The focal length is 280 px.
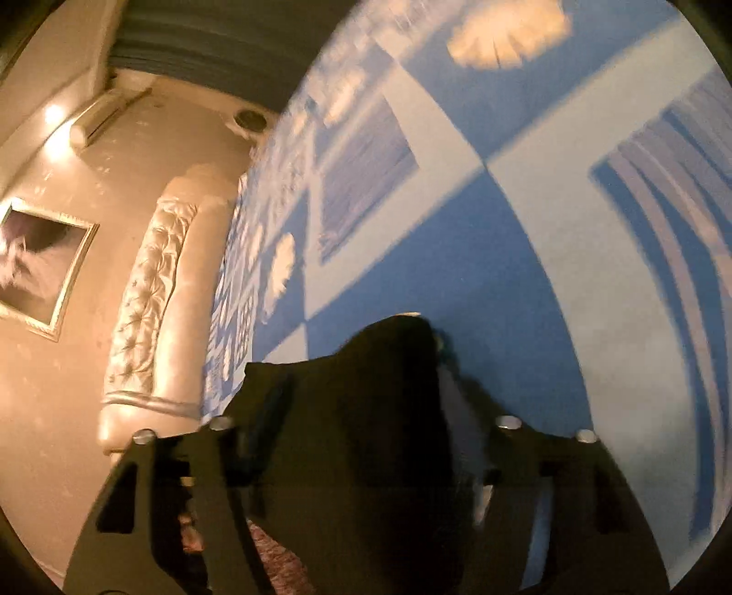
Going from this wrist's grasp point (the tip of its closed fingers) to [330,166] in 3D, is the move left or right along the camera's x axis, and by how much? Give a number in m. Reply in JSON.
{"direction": "left", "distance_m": 0.048}

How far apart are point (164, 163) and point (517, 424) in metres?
2.57

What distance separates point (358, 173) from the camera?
25.6 cm

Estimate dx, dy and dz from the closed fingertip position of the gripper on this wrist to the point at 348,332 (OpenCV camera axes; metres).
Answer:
(-0.014, -0.009, 0.080)

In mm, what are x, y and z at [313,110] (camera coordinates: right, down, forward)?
(-128, -448, 566)

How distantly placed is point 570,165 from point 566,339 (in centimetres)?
7.3

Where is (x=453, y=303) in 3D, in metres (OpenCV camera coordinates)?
(0.043, 0.004, 0.135)

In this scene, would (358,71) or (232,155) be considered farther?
(232,155)

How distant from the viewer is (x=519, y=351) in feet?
0.33

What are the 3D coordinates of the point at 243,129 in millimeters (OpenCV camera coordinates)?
(-1137, -1547, 2102)

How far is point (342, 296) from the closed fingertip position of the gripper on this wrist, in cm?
10.6

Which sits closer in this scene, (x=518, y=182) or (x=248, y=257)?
(x=518, y=182)

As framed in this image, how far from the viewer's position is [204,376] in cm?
112.7

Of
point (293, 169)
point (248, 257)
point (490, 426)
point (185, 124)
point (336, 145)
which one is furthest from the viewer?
point (185, 124)

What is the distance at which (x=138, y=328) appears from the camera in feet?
3.51

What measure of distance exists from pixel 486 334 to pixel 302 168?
0.46 meters

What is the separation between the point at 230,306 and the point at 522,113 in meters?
0.92

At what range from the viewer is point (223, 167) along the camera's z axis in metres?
1.76

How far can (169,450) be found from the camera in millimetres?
62

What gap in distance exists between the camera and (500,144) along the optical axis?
0.400ft

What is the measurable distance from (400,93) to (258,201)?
740mm

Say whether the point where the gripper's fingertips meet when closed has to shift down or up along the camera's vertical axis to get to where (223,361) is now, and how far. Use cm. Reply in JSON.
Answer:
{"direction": "down", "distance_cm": 16.9}

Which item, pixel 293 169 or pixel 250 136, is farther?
pixel 250 136

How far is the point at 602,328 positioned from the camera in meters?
0.07

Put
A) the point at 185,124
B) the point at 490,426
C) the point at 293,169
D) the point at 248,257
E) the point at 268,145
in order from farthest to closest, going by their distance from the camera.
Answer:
the point at 185,124 > the point at 268,145 > the point at 248,257 > the point at 293,169 > the point at 490,426

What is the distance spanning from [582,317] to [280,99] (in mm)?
3147

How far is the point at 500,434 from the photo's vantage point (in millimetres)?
71
